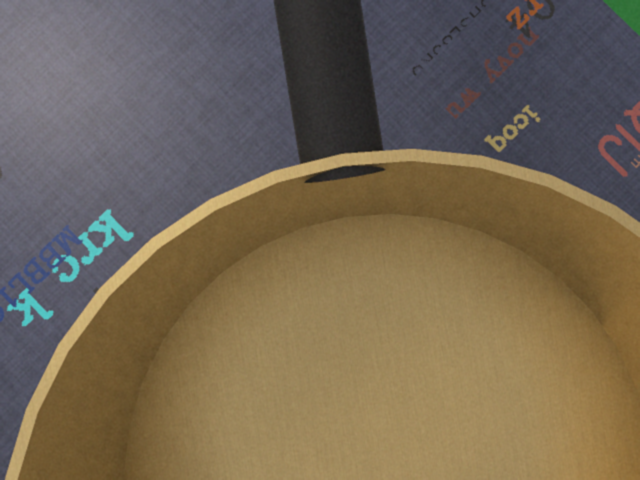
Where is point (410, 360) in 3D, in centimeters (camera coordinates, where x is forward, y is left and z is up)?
(34.7, -3.2, -4.3)

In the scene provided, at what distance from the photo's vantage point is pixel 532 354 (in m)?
0.35

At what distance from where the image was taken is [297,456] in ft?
1.14

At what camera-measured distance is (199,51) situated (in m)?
0.36

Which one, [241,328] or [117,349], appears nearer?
[117,349]

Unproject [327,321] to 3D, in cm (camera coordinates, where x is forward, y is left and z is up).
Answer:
(34.9, -0.3, -2.9)

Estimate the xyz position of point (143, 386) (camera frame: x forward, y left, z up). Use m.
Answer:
(0.349, 0.063, -0.053)

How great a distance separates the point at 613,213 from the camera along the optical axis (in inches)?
9.37

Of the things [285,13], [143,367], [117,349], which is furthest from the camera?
[143,367]

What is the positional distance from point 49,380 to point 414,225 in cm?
15.5

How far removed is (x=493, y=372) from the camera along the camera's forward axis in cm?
34.6

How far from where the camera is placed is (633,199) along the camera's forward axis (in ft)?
1.16

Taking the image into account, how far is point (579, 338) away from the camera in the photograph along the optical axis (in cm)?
34.6

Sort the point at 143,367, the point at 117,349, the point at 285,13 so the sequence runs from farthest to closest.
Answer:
1. the point at 143,367
2. the point at 117,349
3. the point at 285,13

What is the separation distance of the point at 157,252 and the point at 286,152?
0.12 meters

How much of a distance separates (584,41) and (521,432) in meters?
0.14

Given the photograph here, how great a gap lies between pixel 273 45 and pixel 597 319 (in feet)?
0.51

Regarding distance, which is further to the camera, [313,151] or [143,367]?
[143,367]

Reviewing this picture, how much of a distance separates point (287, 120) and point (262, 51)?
2.8 cm

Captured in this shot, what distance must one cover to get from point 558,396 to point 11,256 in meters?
0.20

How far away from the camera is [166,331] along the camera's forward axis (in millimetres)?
345

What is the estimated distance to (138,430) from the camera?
1.142ft

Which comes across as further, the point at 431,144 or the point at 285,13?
the point at 431,144
